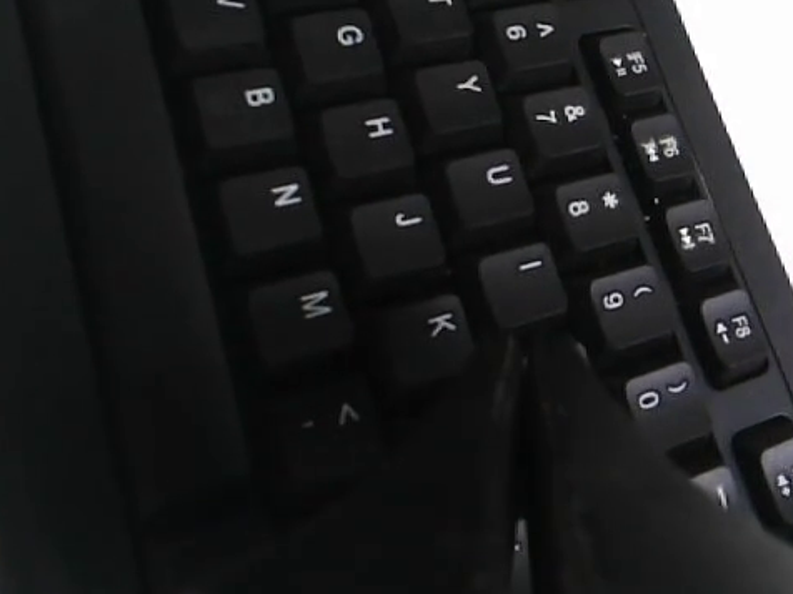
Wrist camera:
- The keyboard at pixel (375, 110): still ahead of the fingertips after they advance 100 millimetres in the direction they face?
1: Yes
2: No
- 2: No
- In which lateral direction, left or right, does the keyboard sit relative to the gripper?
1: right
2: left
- 2: left
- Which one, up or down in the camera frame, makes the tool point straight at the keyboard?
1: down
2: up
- 2: up
